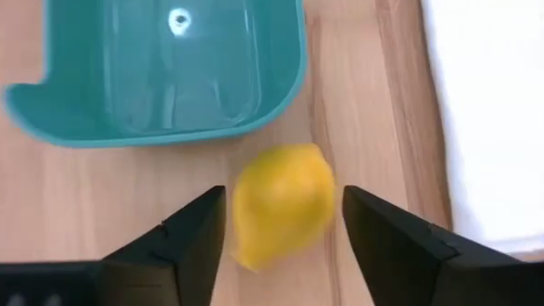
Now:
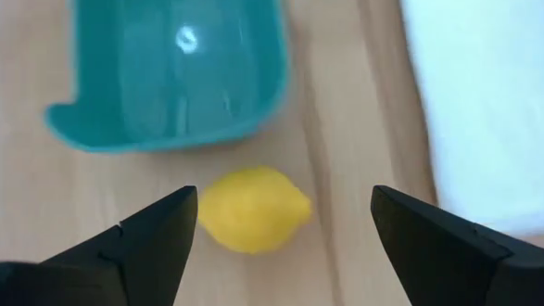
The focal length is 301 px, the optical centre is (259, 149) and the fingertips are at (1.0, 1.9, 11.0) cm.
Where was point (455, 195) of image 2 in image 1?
[471, 208]
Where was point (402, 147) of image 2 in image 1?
[415, 154]
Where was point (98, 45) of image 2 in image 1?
[76, 21]
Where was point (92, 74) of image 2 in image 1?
[66, 53]
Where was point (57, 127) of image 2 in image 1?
[19, 113]
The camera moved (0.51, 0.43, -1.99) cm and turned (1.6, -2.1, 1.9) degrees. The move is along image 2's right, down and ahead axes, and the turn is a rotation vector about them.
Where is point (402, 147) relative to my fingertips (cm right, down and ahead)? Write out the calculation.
Match in image 1: (415, 154)
Lens distortion: small
Corrected for the turn = (415, 154) rotated by (-1.6, 2.1, -1.9) degrees = (430, 157)
Disparity in x = 430 - 402 = 28 px
Pixels from centre = 430 - 259 = 171 px
Depth = (focal length * move right - pixels from centre * move ahead) / disparity = (301 * 0.51 - 171 * (-1.99)) / 28 = (153.51 - (-340.29)) / 28 = 493.8 / 28 = 17.6 cm
Right of the camera = (x - centre x) * depth / focal length = (402 - 259) * 17.6 / 301 = 8.4 cm
Down from the camera = (y - centre y) * depth / focal length = (147 - 149) * 17.6 / 301 = -0.1 cm
Offset = (right, down, depth) - fingertips = (8.4, -0.1, 17.6) - (1.0, 1.9, 11.0) = (7.4, -2.0, 6.6) cm
Between the fingers? no
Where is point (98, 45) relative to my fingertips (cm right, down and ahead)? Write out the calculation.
Match in image 1: (76, 21)
Lens distortion: small
Corrected for the turn = (76, 21) rotated by (-1.6, 2.1, -1.9) degrees = (89, 39)
Disparity in x = 89 - 98 = -9 px, too small to triangulate
Depth by eye ~ 16.2 cm
Right of the camera = (x - centre x) * depth / focal length = (98 - 259) * 16.2 / 301 = -8.7 cm
Down from the camera = (y - centre y) * depth / focal length = (45 - 149) * 16.2 / 301 = -5.6 cm
Offset = (right, down, depth) - fingertips = (-8.7, -5.6, 16.2) - (1.0, 1.9, 11.0) = (-9.7, -7.5, 5.2) cm
Between the fingers? no
